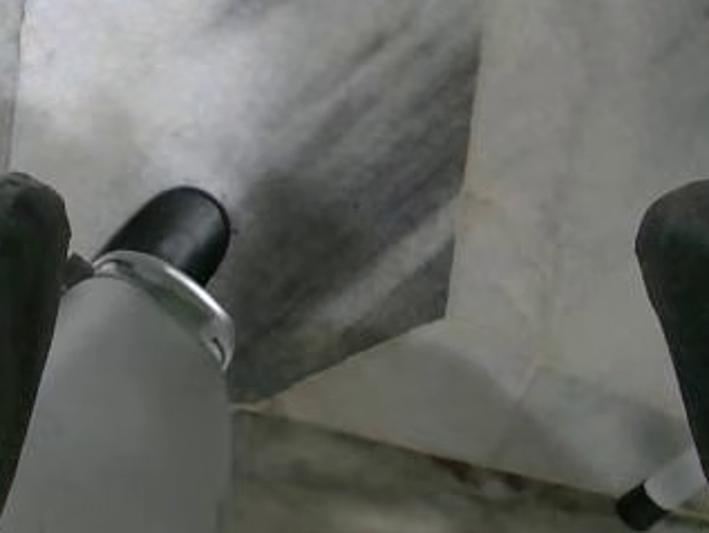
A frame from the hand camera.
Operator: How much further from the camera does point (258,296) appear to be than point (707,260)?
(A) 55.1 centimetres
(B) 32.5 centimetres
Robot: A
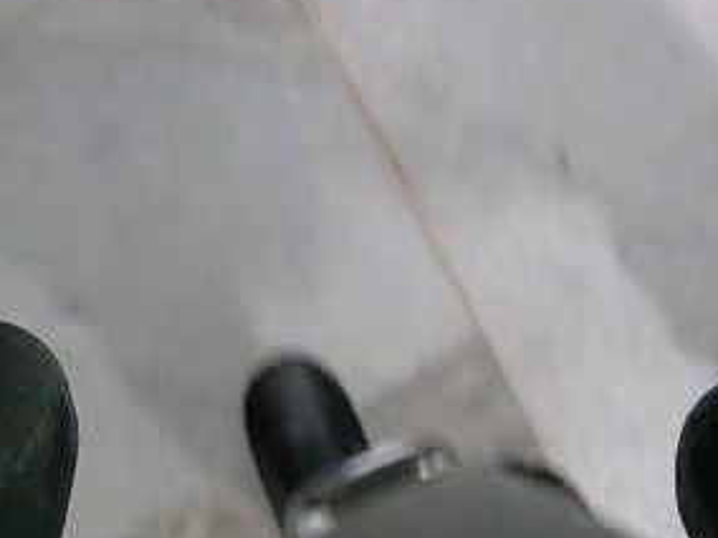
Operator: How much further from the camera does point (587,370) appear to be than point (13,531)?
(A) 31.0 centimetres
(B) 55.4 centimetres
Robot: B
